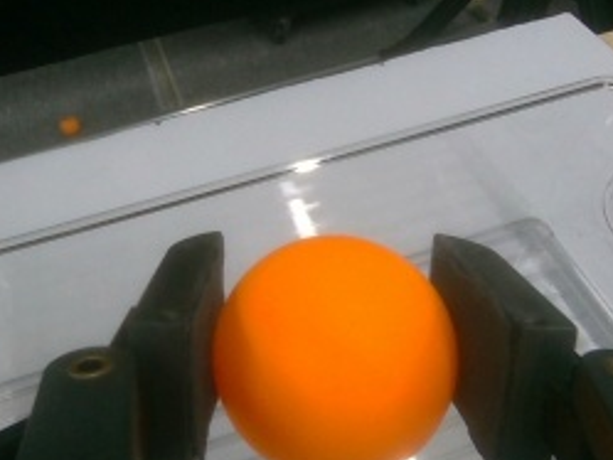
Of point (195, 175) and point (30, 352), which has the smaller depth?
point (30, 352)
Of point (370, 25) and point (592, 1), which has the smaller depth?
point (592, 1)
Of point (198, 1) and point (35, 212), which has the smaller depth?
point (35, 212)
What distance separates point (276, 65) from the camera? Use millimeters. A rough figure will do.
1311
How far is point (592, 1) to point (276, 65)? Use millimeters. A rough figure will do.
705
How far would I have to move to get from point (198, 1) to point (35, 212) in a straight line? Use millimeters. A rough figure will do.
1041
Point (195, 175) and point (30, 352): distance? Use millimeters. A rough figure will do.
105
